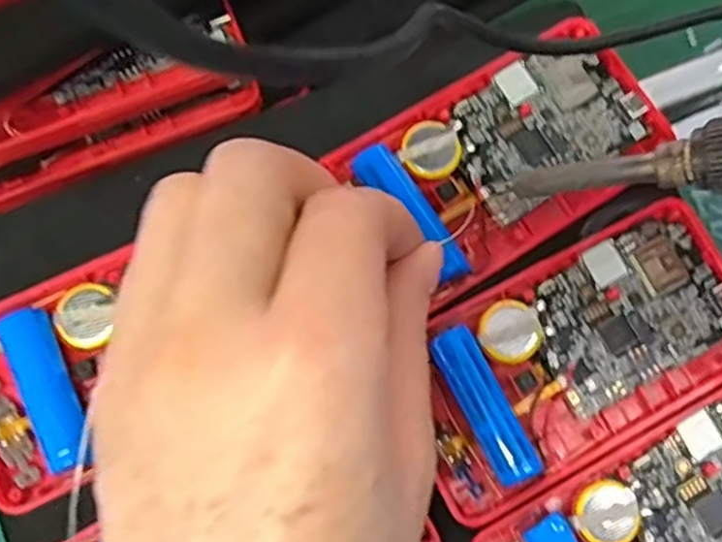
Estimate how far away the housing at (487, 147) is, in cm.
24.8
